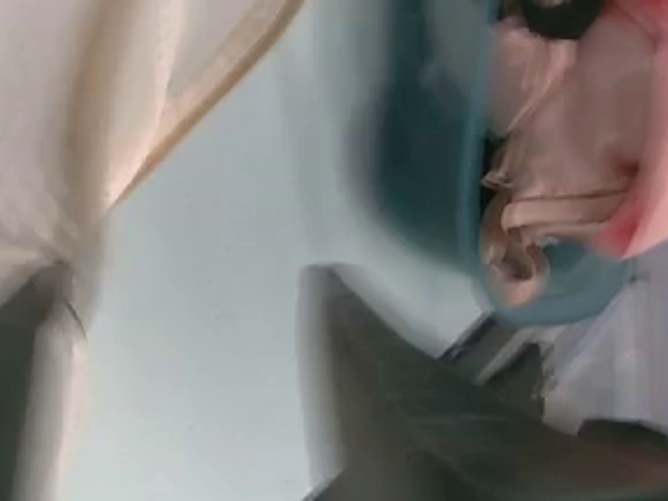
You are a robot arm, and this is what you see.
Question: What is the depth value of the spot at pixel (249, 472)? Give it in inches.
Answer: 18.6 in

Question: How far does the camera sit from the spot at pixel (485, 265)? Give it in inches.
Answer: 18.3 in

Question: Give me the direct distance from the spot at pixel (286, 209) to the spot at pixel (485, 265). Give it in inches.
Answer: 4.0 in

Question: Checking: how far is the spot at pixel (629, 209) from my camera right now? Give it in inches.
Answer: 19.5 in

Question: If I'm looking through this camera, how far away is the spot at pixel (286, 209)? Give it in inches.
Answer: 18.2 in

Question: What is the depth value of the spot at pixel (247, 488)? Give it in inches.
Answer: 18.6 in

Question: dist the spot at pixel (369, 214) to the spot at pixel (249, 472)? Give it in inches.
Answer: 6.1 in

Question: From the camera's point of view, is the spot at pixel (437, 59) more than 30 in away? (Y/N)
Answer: N

